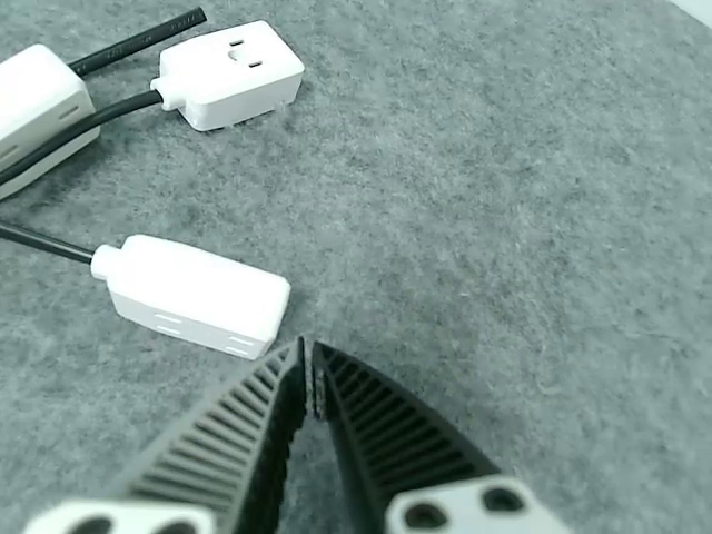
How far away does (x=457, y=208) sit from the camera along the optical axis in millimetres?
225

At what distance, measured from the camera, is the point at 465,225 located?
0.22 m

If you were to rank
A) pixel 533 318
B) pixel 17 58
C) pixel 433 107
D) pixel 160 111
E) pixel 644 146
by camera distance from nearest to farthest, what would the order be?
1. pixel 17 58
2. pixel 160 111
3. pixel 533 318
4. pixel 433 107
5. pixel 644 146

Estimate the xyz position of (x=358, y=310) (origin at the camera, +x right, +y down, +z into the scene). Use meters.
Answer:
(0.002, 0.016, 0.191)

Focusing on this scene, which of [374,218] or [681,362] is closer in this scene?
[374,218]

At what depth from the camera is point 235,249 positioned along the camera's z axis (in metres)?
0.18

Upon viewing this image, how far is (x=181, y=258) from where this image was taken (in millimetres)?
146

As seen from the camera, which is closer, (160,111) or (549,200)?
(160,111)

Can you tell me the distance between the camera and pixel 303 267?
7.48 inches

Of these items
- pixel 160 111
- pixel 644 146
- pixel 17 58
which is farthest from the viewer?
pixel 644 146

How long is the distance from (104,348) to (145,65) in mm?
115

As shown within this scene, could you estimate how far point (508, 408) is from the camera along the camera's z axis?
7.68 inches

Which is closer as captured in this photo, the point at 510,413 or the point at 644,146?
the point at 510,413

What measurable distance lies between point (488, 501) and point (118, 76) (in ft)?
0.65

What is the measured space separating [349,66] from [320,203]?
0.08 meters

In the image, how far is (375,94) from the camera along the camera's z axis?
235mm

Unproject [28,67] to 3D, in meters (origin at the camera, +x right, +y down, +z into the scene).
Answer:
(-0.099, -0.062, 0.153)

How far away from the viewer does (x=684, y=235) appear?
268mm

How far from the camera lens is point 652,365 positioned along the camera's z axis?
22.6 cm

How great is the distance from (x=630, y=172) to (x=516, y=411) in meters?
0.16

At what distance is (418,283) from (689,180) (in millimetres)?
193

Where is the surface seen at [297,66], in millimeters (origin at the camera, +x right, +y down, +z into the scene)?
(-22, -81, 200)

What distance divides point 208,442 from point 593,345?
0.18m
